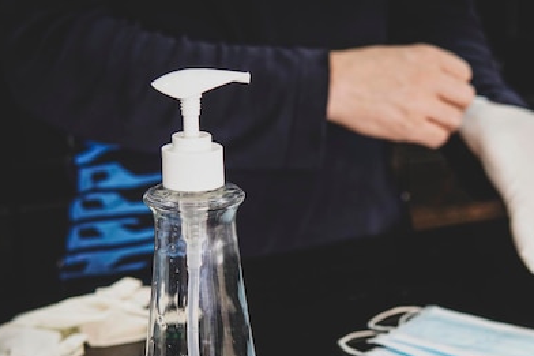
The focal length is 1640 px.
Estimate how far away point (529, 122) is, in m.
1.119
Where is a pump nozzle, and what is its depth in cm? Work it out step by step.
Location: (191, 141)
Opposite edges: (190, 190), (198, 68)
Size in the image = sqrt((198 - 190)**2 + (190 - 68)**2) = 122 px
True size ~ 5.4 cm
Distance = focal length * true size / size in the image = 1640 * 5.4 / 122 = 72.6 cm
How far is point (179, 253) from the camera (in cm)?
76.2
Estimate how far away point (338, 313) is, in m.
1.023
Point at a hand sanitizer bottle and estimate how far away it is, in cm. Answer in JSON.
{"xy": [199, 347], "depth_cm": 76.3}
